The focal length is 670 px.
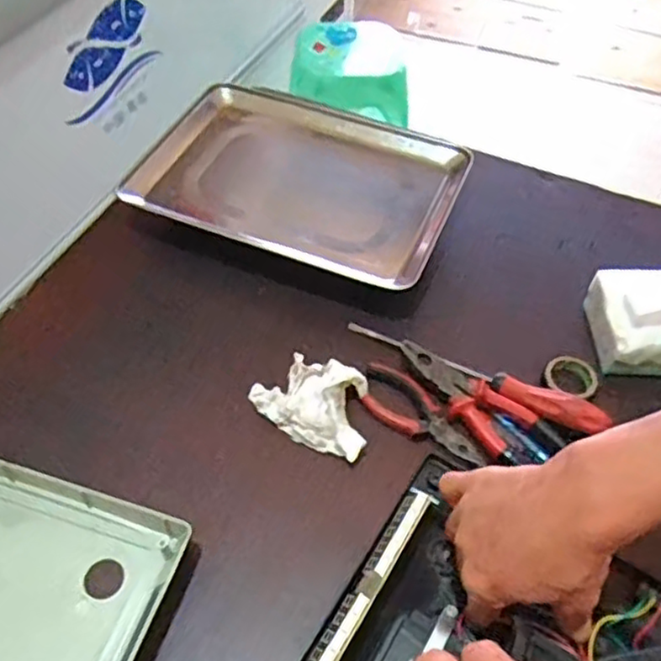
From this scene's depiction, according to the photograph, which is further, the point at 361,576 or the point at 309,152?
the point at 309,152

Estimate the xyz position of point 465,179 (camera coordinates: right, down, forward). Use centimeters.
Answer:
(15.4, -17.2, 76.9)

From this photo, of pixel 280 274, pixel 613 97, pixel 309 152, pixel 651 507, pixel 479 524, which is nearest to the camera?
pixel 651 507

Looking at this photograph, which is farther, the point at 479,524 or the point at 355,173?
the point at 355,173

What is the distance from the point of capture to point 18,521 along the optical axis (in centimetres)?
54.1

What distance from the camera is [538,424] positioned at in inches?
23.37

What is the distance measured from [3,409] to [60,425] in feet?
0.184

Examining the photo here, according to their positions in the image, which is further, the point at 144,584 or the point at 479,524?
the point at 144,584

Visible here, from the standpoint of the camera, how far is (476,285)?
2.320 ft

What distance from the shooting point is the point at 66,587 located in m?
0.517

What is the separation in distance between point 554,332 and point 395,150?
270 millimetres

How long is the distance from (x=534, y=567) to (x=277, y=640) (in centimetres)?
20.6

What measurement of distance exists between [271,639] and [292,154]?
0.513m

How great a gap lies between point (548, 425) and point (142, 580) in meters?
0.361

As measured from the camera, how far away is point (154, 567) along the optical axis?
0.517 meters

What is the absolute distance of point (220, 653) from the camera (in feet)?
1.585

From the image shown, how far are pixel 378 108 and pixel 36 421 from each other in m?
1.239

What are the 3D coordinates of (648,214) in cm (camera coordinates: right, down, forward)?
(37.9, -13.8, 80.2)

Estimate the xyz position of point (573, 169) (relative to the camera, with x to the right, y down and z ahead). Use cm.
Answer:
(90.2, -59.9, 250.5)

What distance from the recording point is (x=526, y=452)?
23.08 inches

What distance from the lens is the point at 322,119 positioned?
79.7 centimetres

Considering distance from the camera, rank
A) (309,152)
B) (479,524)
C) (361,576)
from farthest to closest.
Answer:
(309,152) > (361,576) > (479,524)

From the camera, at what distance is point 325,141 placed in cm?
78.1
